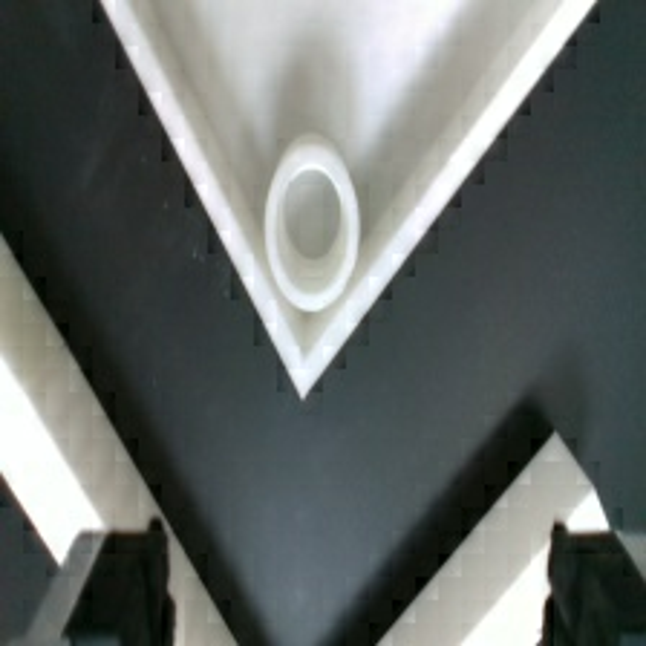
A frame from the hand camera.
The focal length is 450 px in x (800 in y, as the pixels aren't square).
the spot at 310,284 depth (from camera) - 17.0 cm
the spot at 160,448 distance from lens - 19.7 cm
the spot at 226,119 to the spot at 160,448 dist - 8.5 cm
